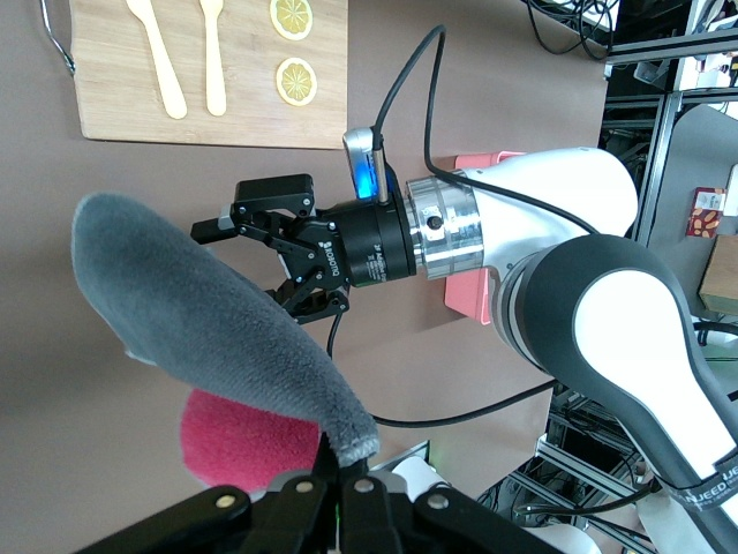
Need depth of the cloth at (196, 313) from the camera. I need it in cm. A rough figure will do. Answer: Approximately 16 cm.
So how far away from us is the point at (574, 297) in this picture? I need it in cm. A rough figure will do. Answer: Approximately 29 cm.
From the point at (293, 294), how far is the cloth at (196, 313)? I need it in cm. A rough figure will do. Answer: Approximately 20 cm.
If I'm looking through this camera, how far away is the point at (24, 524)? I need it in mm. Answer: Approximately 505 mm.
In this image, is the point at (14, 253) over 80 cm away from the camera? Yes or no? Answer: No.
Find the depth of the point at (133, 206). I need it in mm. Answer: Approximately 181 mm.
